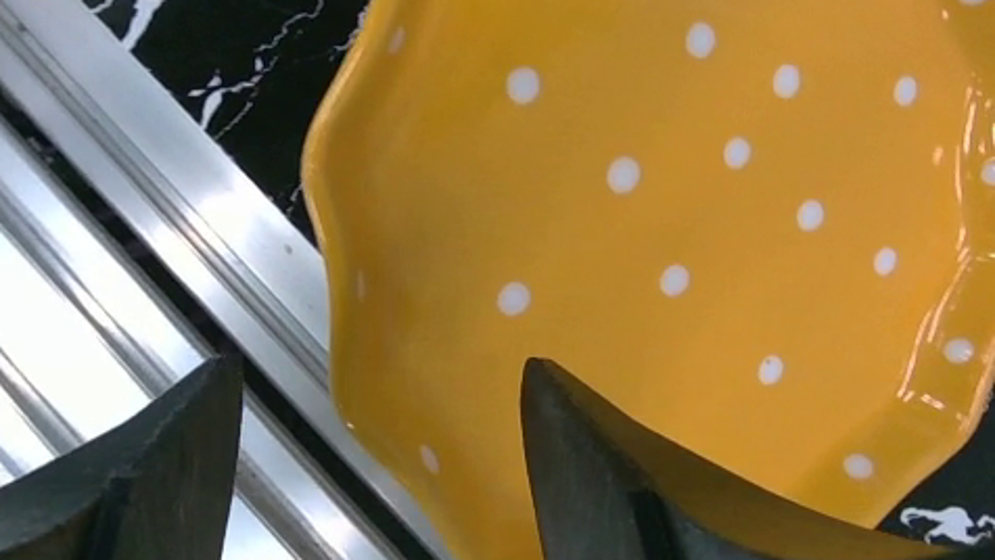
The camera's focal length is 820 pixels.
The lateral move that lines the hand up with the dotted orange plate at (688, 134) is 6.9cm right.
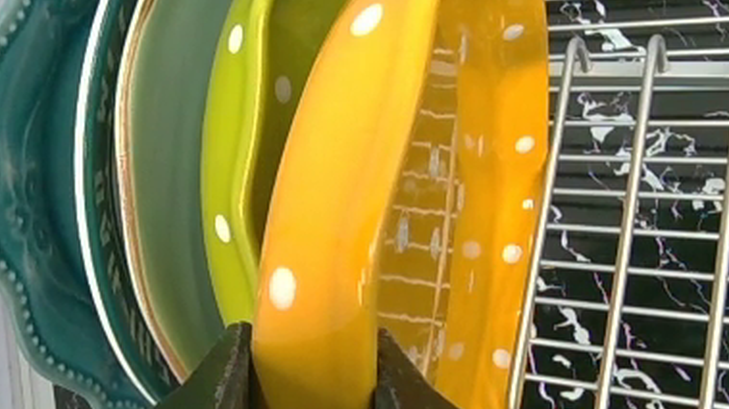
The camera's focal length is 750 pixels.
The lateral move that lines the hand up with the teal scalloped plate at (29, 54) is 8.3cm left.
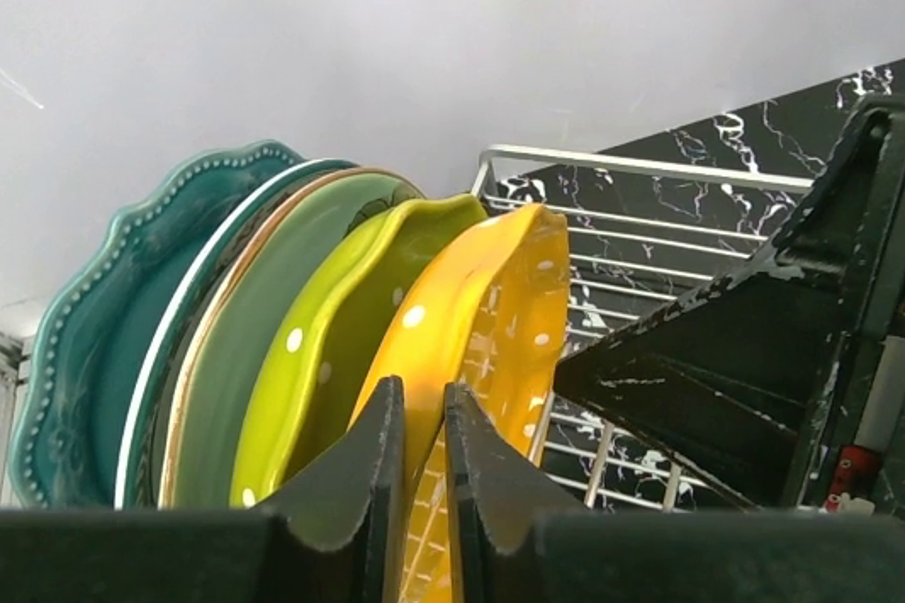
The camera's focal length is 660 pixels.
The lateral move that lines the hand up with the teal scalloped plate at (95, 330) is 10.8cm left.
